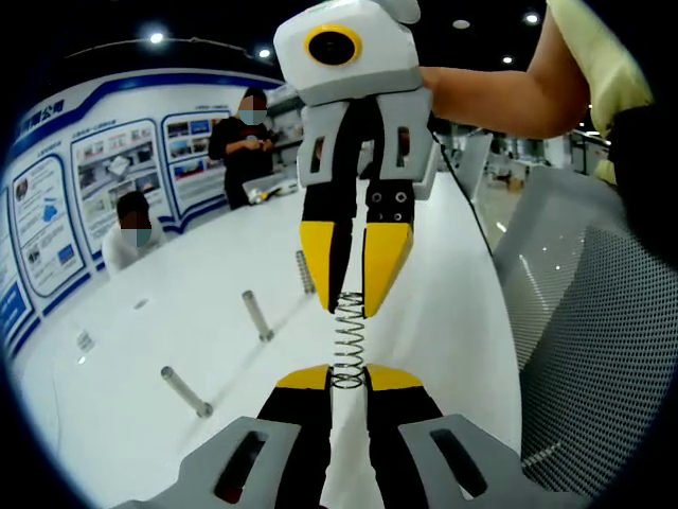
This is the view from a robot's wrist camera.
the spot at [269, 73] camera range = 238 cm
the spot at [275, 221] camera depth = 70 cm
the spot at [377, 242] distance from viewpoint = 10 cm
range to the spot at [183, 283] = 38 cm
